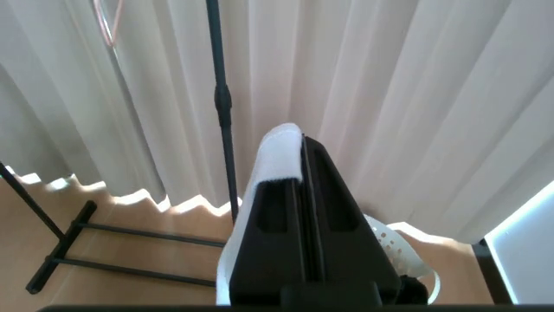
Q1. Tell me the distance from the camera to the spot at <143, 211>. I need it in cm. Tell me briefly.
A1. Depth: 132.4 cm.

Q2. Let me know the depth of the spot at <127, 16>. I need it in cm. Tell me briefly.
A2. Depth: 75.4 cm.

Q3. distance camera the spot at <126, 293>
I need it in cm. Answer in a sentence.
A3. The depth is 106.3 cm.

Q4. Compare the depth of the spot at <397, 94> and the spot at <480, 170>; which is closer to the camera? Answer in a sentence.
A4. The spot at <397, 94> is in front.

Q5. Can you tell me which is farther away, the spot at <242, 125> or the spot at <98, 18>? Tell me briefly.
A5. the spot at <242, 125>

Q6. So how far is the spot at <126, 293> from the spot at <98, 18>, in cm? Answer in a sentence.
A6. That's roughly 94.5 cm.

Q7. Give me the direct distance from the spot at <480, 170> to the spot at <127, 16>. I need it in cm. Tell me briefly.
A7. Estimated: 118.4 cm.

